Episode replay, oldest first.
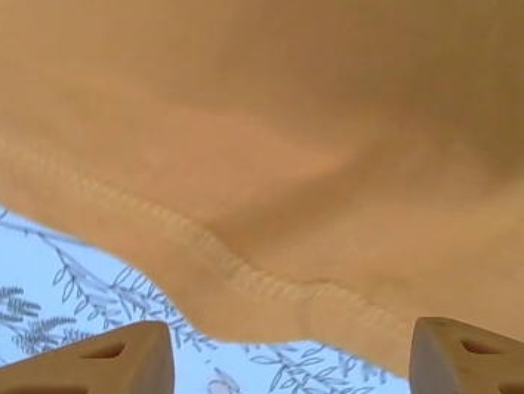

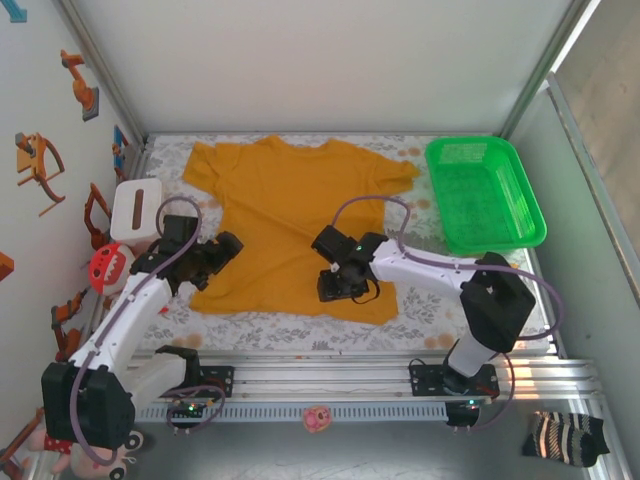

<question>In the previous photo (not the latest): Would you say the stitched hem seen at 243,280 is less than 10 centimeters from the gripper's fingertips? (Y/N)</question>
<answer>Y</answer>
